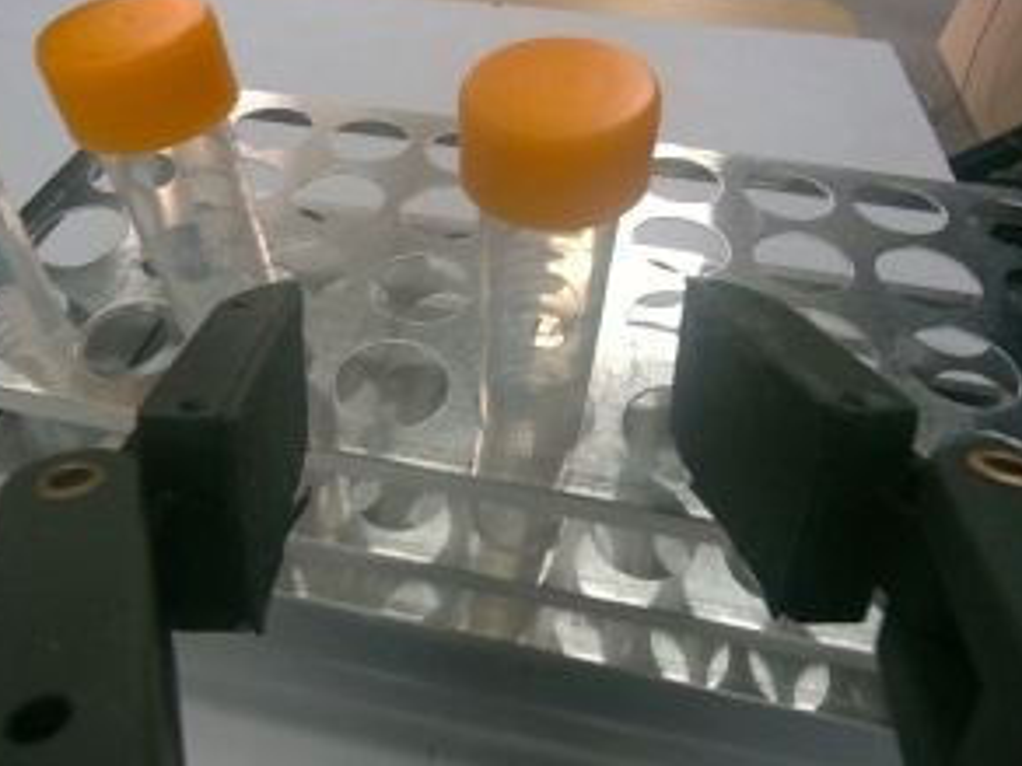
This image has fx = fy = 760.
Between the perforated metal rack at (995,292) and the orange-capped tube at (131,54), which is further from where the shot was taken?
The perforated metal rack

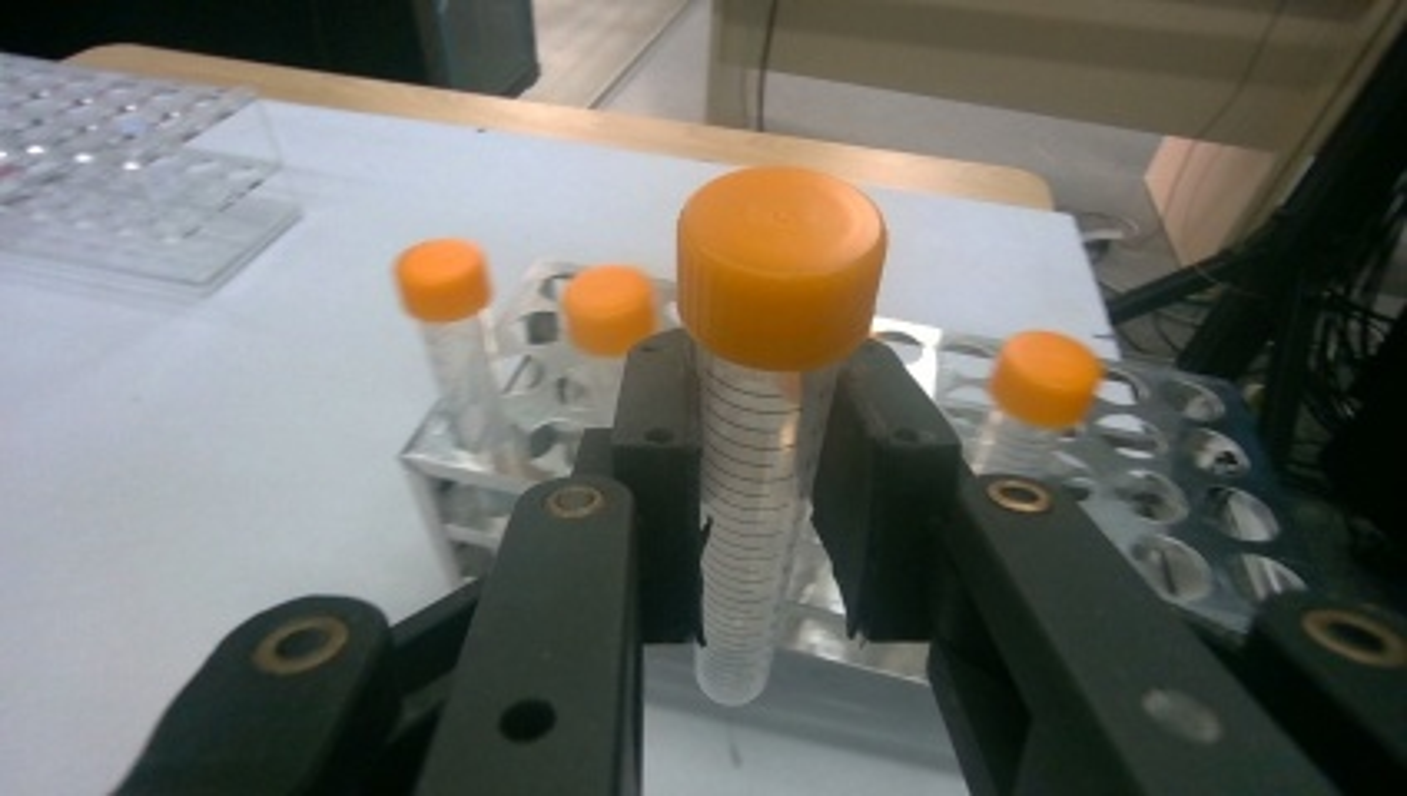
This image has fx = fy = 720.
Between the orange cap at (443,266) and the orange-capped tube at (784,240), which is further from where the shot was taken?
The orange cap

